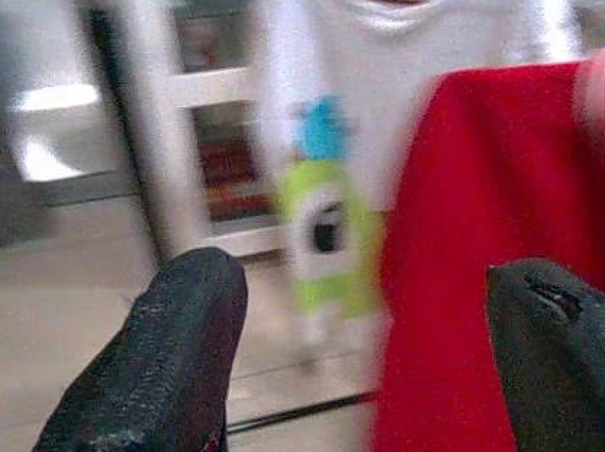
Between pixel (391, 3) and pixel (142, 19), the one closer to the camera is pixel (391, 3).
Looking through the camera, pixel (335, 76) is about 67.2 cm away.
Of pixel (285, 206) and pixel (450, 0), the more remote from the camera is pixel (285, 206).
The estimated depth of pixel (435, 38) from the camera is 57.2 cm.
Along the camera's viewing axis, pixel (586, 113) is 25.6 cm out.
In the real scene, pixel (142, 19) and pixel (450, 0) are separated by 61.0 cm, point to point.
